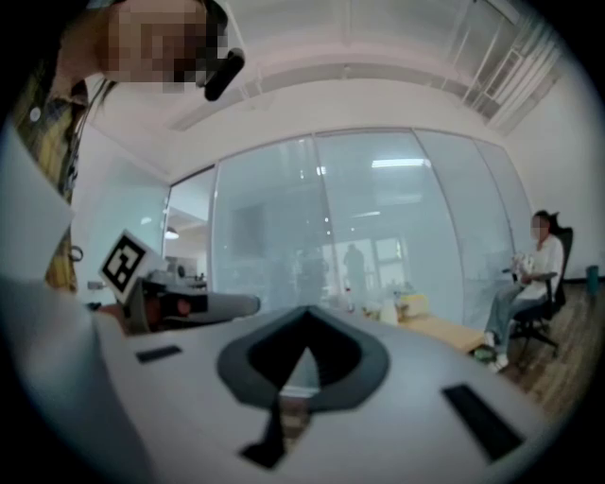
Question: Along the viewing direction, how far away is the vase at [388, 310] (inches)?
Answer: 19.1 inches.

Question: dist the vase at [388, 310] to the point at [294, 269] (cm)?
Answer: 69.4 centimetres.

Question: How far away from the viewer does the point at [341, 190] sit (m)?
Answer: 1.097 metres.

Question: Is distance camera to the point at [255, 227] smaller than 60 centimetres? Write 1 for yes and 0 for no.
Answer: 0

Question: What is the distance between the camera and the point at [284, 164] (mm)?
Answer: 1238 millimetres.

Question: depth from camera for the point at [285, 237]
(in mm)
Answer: 1101 millimetres.

